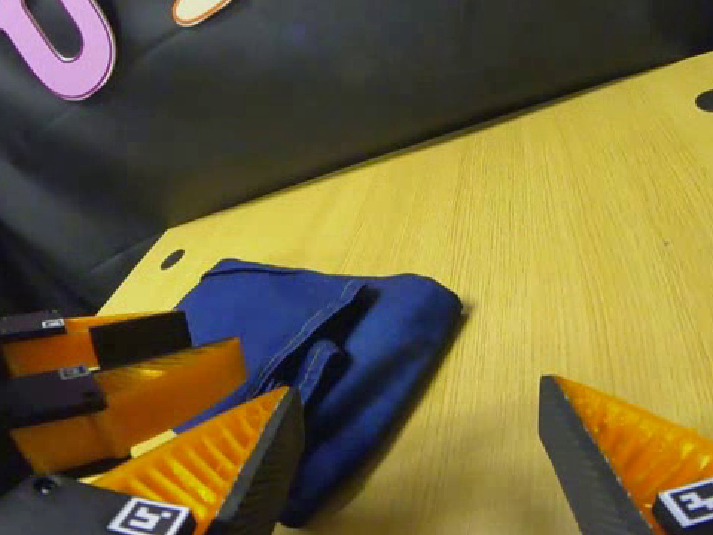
Report the depth value at the spot at pixel [526, 131].
roughly 54.6 cm
Is the spot at pixel [247, 175] at less than 100 cm from the camera? Reply YES or NO.
YES
The spot at pixel [584, 440] is how far from the camera?
roughly 11.0 cm
Which has more distance from the camera: the spot at pixel [250, 127] or the spot at pixel [527, 239]?
the spot at pixel [250, 127]
What is the direct line distance between the spot at pixel [526, 131] and the spot at pixel [584, 440]?
roughly 52.3 cm
